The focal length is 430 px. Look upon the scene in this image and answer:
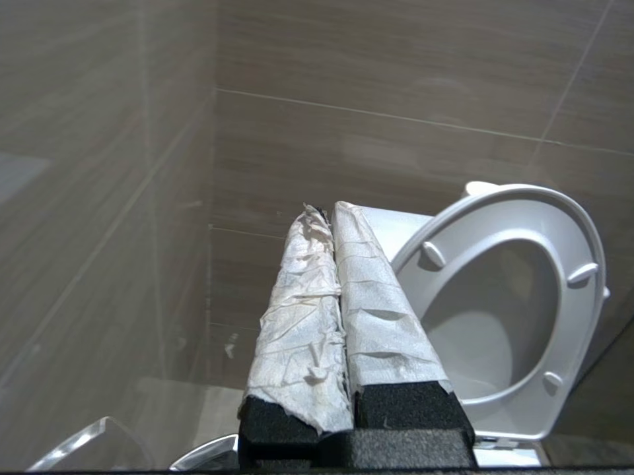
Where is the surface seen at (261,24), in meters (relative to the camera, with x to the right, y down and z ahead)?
(-0.092, -0.352, 0.704)

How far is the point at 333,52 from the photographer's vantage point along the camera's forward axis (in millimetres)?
729

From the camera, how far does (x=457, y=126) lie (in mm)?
800

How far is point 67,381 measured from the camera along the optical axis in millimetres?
349

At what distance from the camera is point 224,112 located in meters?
0.802

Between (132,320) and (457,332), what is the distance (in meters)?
0.490

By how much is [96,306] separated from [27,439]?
12.5 cm

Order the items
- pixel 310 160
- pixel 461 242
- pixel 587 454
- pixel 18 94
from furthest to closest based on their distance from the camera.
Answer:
pixel 587 454
pixel 310 160
pixel 461 242
pixel 18 94

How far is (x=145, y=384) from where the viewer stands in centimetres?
60.7

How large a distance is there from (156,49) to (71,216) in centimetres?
22.9

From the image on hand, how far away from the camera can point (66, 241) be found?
31.1 centimetres

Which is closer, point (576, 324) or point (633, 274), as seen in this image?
point (576, 324)

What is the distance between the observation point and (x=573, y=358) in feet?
2.302

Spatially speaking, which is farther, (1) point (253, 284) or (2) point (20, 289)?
(1) point (253, 284)

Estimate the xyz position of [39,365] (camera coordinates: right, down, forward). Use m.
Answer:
(-0.204, 0.094, 0.298)

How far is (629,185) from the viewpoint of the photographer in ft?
2.783

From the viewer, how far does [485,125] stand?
0.795 metres

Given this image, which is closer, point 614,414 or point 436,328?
point 436,328

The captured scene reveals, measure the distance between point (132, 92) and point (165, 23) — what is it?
0.403 feet

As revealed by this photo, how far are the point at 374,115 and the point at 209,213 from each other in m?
0.408

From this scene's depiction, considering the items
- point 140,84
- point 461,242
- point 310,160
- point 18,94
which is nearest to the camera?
point 18,94

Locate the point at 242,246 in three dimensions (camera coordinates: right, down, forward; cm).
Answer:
(-17.7, 2.1, 100.4)

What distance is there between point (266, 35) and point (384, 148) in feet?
0.973
